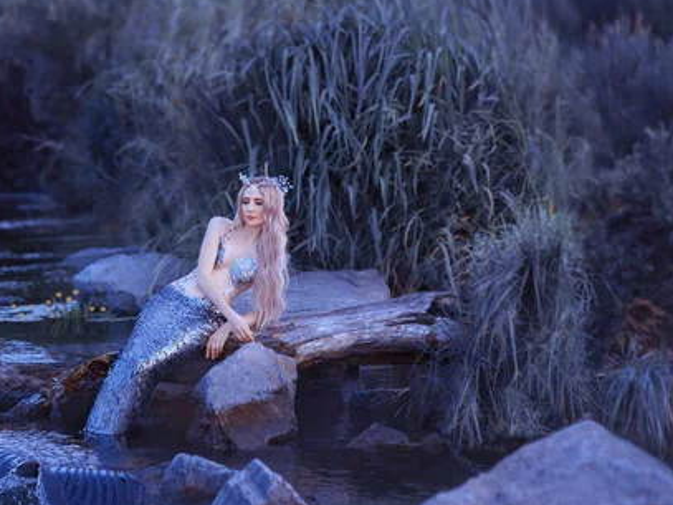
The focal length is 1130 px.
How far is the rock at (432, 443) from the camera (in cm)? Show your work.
Edge pixels: (419, 443), (449, 443)
Real span ~ 15.3 cm
Apparent span = 449 - 419 = 30 px
Depth = focal length * real span / apparent span = 1130 * 15.3 / 30 = 576.3 cm
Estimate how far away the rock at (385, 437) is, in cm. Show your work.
Edge pixels: (348, 443), (412, 440)
Real span ~ 32.5 cm
Apparent span = sqrt((412 - 348)**2 + (443 - 440)**2) = 64 px
Depth = focal length * real span / apparent span = 1130 * 32.5 / 64 = 573.8 cm
